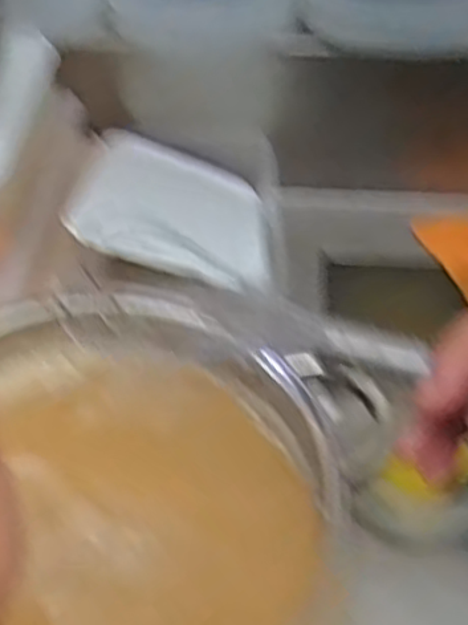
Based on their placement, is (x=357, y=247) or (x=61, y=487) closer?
(x=61, y=487)

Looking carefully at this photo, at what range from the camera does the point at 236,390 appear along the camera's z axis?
474 millimetres

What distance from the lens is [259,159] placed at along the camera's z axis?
691mm

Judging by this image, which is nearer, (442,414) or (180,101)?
(442,414)

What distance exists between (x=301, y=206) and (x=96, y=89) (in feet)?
0.711

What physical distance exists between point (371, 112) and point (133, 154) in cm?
25.6

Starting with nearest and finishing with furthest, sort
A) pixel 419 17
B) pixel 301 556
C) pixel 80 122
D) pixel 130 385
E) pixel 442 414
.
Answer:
pixel 442 414 < pixel 301 556 < pixel 130 385 < pixel 419 17 < pixel 80 122

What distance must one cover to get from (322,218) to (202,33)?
7.58 inches

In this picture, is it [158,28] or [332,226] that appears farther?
[332,226]

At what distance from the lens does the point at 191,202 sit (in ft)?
2.203

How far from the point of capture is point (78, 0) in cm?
66.9

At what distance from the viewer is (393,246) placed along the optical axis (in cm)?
72.1

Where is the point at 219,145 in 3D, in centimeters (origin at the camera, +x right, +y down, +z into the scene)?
(-1.4, -15.0, 73.1)

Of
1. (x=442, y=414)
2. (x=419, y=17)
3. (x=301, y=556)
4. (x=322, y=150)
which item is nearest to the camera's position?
(x=442, y=414)

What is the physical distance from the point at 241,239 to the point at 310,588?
0.281 metres

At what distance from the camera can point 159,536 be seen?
0.428m

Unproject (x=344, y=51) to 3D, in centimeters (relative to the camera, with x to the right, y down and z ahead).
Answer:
(8.7, -21.0, 65.9)

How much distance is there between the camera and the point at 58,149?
25.36 inches

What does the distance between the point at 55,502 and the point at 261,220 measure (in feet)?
1.002

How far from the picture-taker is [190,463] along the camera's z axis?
461 millimetres

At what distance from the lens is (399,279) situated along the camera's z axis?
72.1cm

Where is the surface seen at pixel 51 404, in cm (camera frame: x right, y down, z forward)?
(-10.7, 5.4, 47.4)

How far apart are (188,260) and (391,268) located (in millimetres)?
205
